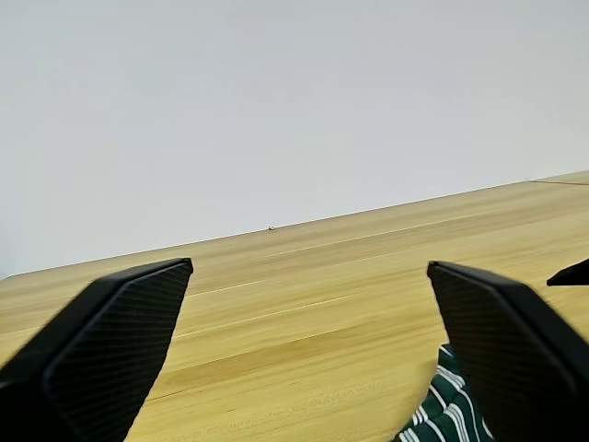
* **the spot at column 33, row 228 camera distance:** 0.675 m
* **camera range to the pale wall @ column 294, row 93:** 0.695 m
* **the spot at column 439, row 231 distance from viewpoint:** 0.599 m
* **the spot at column 298, row 263 camera range:** 0.527 m
* **camera distance difference the spot at column 451, row 190 vs the spot at column 47, row 112:** 0.274 m
